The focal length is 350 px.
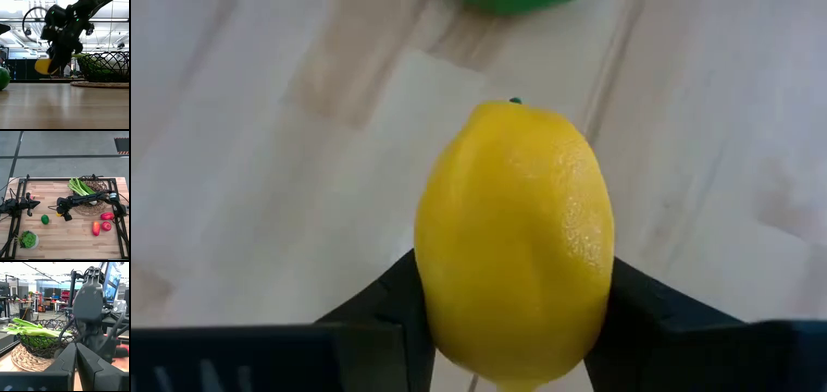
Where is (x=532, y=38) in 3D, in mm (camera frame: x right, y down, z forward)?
(27, -82, 180)

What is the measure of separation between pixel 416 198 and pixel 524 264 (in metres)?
0.102

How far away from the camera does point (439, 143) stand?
0.551 ft

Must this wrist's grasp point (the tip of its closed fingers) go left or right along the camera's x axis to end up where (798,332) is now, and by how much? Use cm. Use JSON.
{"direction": "right", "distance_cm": 2.2}

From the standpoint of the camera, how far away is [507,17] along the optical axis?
18.2 cm

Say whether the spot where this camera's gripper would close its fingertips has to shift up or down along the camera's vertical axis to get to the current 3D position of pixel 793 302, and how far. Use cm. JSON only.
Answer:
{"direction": "down", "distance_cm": 2.8}

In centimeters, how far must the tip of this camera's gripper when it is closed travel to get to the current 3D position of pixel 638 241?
8.1

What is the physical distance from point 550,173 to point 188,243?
170 mm

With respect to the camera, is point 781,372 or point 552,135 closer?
point 781,372

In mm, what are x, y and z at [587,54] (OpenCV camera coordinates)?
(55, -73, 179)

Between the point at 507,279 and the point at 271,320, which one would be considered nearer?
the point at 507,279

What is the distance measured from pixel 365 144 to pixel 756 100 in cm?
19.5

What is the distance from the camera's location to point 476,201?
72 mm

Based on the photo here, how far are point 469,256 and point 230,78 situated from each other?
174 millimetres

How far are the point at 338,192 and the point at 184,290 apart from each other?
7.8cm

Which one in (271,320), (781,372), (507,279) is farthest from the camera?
(271,320)

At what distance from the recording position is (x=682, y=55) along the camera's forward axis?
7.07 inches

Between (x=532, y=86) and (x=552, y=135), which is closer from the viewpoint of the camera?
(x=552, y=135)

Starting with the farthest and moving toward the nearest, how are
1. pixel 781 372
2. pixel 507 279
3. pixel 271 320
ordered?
1. pixel 271 320
2. pixel 507 279
3. pixel 781 372

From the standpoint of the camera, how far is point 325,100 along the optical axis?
0.564 ft

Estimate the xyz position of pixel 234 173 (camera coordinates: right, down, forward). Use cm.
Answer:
(-11.4, -1.1, 16.4)

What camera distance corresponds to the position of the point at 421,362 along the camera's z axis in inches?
2.91

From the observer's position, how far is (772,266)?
0.522 feet

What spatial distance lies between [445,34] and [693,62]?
0.128 metres

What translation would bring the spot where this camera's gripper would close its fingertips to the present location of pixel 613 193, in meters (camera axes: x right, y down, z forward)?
(0.053, -0.020, 0.055)

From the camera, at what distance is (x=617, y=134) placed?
0.171 metres

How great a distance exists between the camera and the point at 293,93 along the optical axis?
0.172 m
